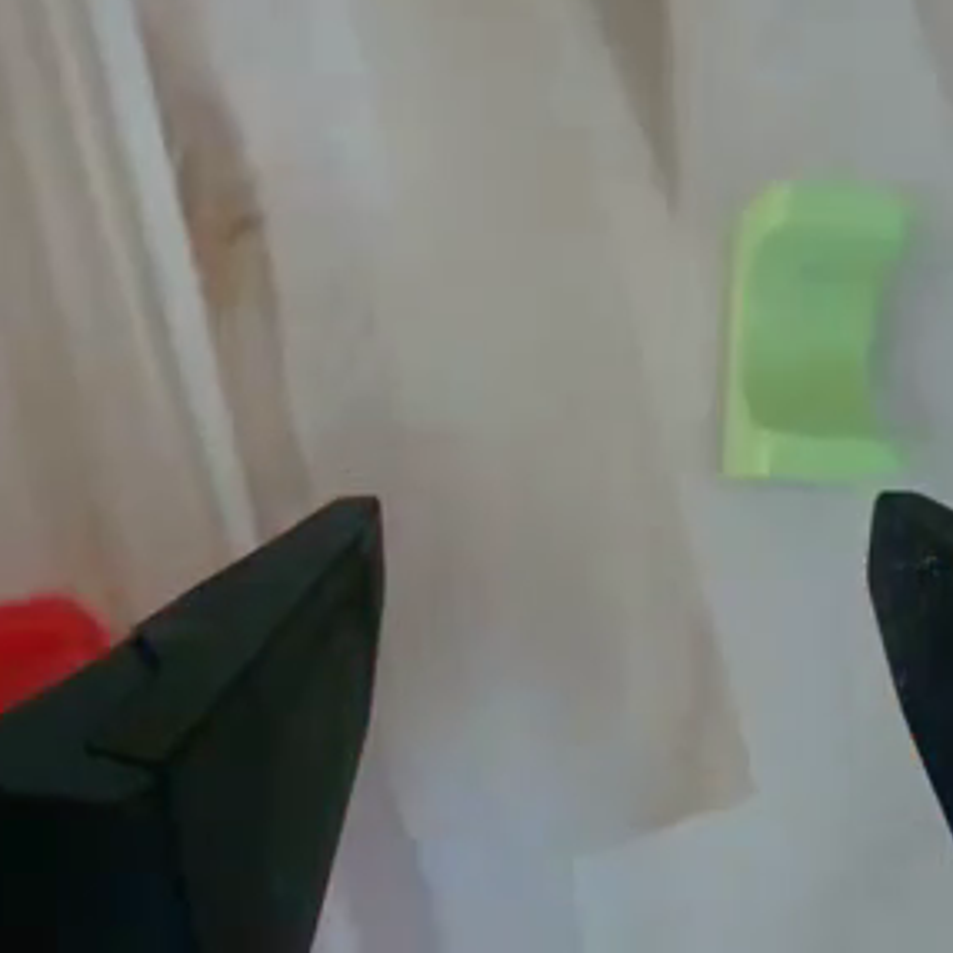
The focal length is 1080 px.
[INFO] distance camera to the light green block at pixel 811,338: 24.3 centimetres
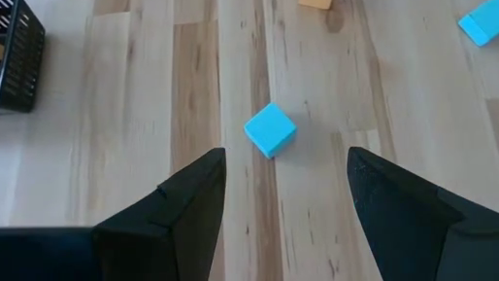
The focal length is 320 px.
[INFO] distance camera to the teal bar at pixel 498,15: 27.0 centimetres
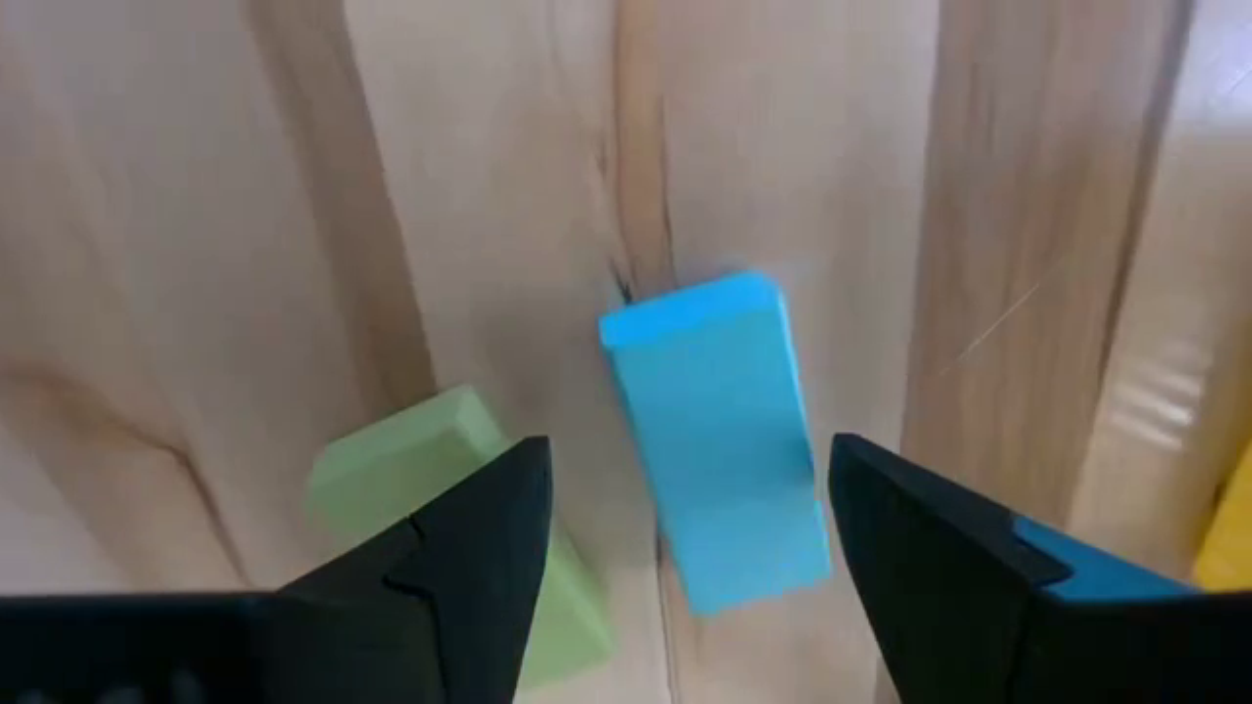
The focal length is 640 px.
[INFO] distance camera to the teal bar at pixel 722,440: 11.2 centimetres
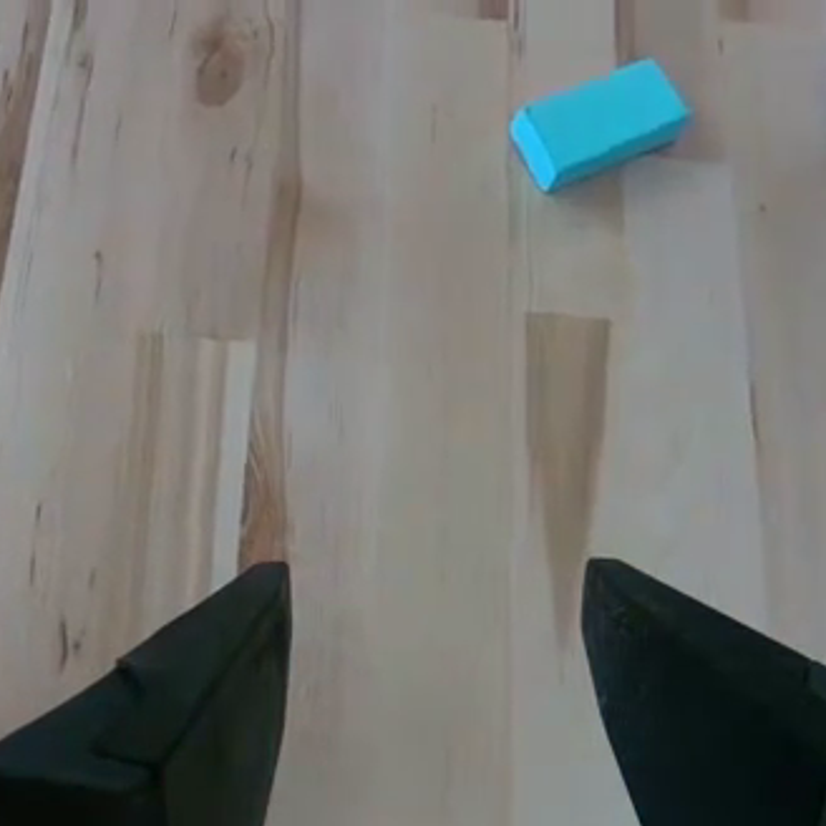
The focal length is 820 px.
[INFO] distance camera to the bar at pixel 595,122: 30.0 centimetres
